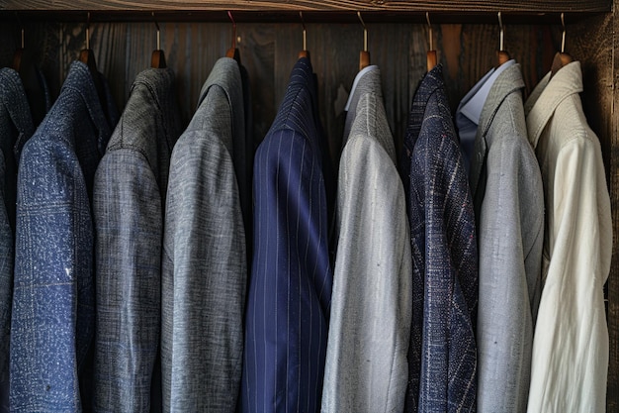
> Looking at this photo, what's the depth of the wooden hanger at <93, 67> (meters)? A rough figure will do.
That's 2.3 metres.
> Quick one: depth of the jacket collar at <488, 116> (meters)? A rough figure will do.
About 2.1 metres.
